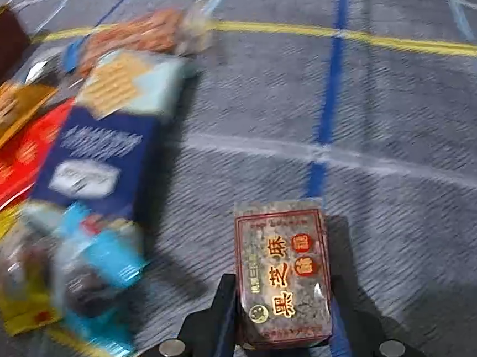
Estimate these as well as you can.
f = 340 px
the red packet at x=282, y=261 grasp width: 30 millimetres
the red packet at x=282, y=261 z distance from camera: 110 millimetres
